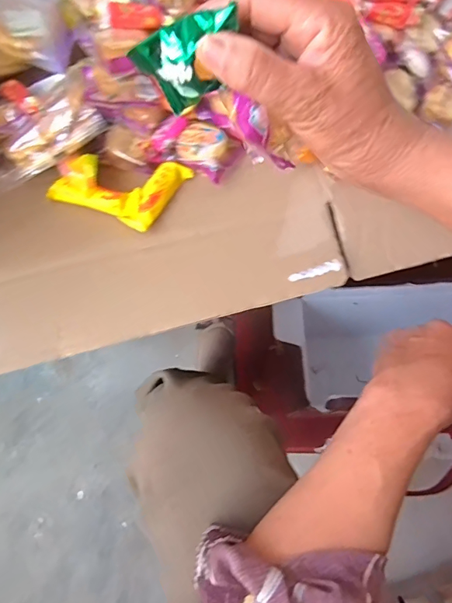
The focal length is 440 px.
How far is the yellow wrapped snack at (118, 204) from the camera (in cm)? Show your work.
Edge pixels: (47, 196), (193, 172)
True size ≈ 11.8 cm
Size in the image = √((193 - 47)² + (196 - 172)²) = 148 px
Distance = focal length × true size / size in the image = 440 × 11.8 / 148 = 35.1 cm
